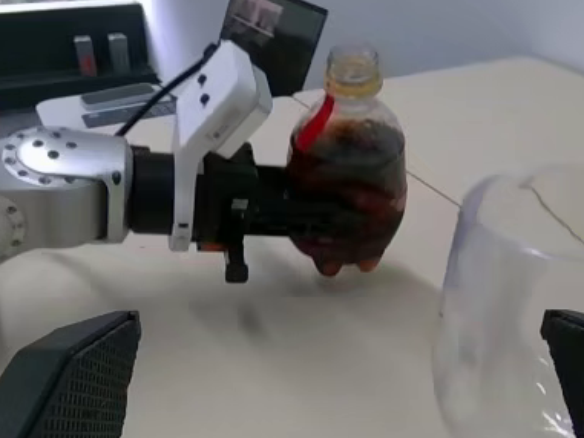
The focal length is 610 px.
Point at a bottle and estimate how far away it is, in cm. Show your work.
Location: (350, 141)
Edge pixels: (341, 47), (350, 264)
Apparent size = √((350 − 341)² + (264 − 47)²) = 217 px
Physical size ≈ 13.1 cm
Depth = focal length × physical size / apparent size = 610 × 13.1 / 217 = 36.8 cm
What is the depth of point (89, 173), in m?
0.322
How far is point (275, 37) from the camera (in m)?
0.867
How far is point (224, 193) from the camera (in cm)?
33.7
